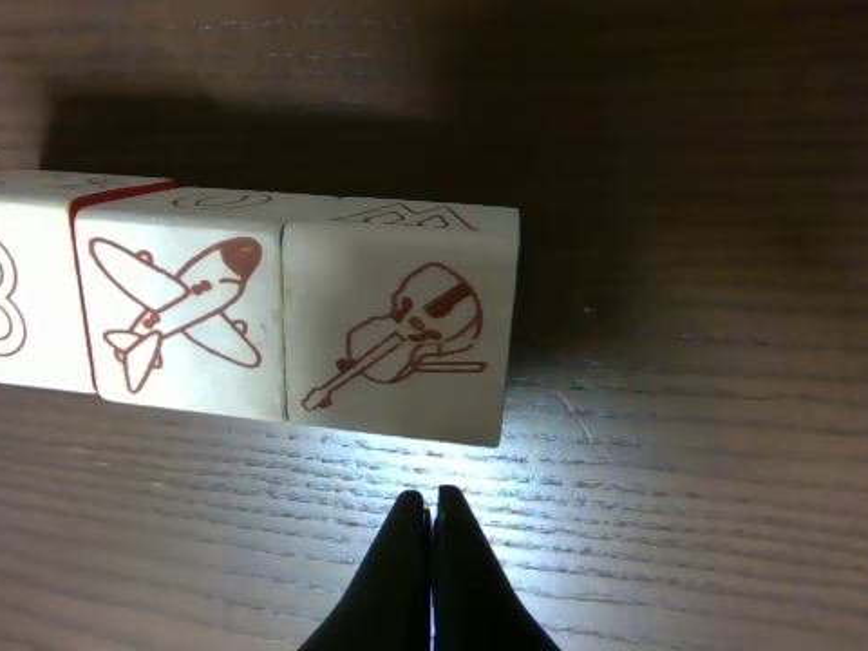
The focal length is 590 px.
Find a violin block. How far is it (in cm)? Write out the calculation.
Location: (398, 264)
Edge pixels: (284, 309), (509, 327)
Size in pixels = sqrt((509 - 284)**2 + (327 - 309)**2) = 226 px
Physical size ~ 3.0 cm
Depth = focal length * physical size / size in pixels = 590 * 3.0 / 226 = 7.8 cm
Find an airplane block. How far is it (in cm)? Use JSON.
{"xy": [178, 246], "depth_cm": 7.8}
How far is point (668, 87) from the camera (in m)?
0.091
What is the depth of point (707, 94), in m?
0.090
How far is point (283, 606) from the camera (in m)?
0.136
